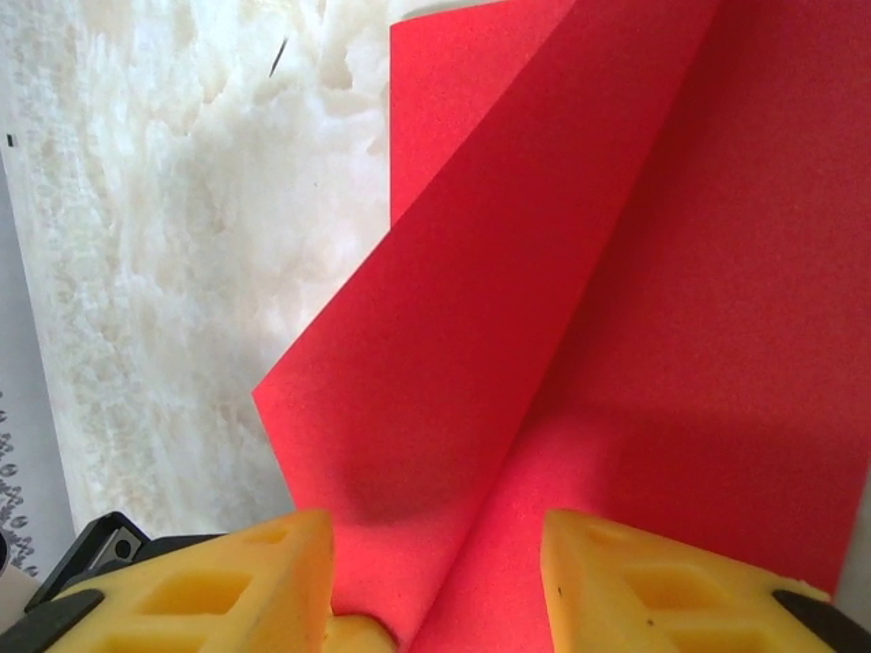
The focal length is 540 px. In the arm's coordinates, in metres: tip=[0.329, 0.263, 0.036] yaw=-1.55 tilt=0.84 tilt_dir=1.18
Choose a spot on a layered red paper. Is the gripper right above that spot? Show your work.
Layered red paper: pixel (606, 319)
Going straight down, the gripper lands at: (519, 493)
Offset right in the picture ≈ 0.018 m
Offset up in the picture ≈ 0.038 m
Picture right, in the arm's axes = (cos(yaw), sin(yaw)) = (cos(-1.55), sin(-1.55)) = (0.021, -1.000)
Picture up, in the arm's axes = (-sin(yaw), cos(yaw)) = (1.000, 0.021)
Move = offset right × picture right + offset up × picture up = 0.018 × (0.021, -1.000) + 0.038 × (1.000, 0.021) = (0.038, -0.017) m
Target = tip + move = (0.329, 0.263) + (0.038, -0.017) = (0.367, 0.246) m
Length of the move = √(0.038² + (-0.017)²) = 0.042 m
Lined up (within 0.02 m)? 0.042 ≥ 0.02, so no
